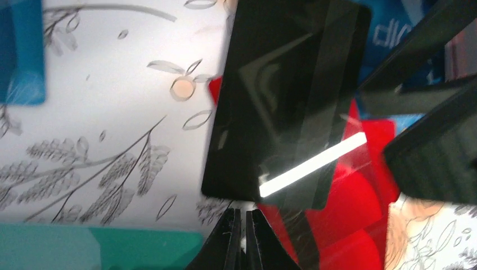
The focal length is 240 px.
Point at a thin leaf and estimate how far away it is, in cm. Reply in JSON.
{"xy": [160, 64], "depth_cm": 8.4}
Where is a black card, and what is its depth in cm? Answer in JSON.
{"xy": [298, 39], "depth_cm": 9.2}
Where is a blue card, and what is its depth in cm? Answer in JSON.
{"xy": [22, 67], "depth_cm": 7.2}
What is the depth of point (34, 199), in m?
0.077
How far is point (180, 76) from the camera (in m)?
0.086
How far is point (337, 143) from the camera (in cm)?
10.1
